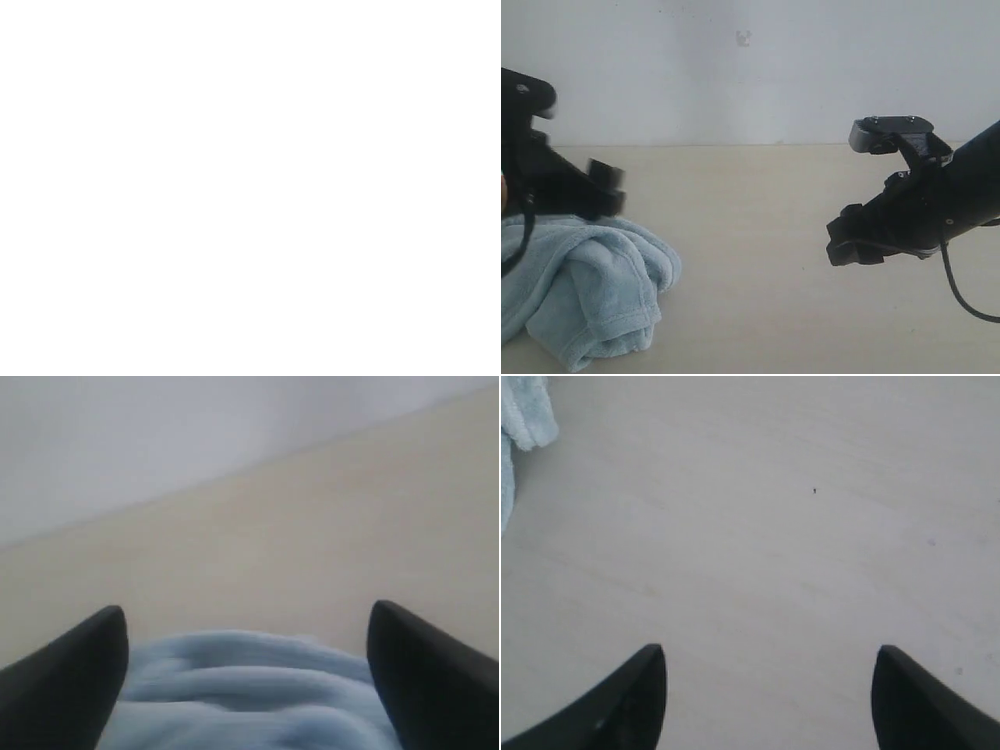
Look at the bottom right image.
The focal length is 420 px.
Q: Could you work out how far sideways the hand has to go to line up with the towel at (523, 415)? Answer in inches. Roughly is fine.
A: Left by 6 inches.
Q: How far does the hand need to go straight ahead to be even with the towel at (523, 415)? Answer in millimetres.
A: About 193 millimetres.
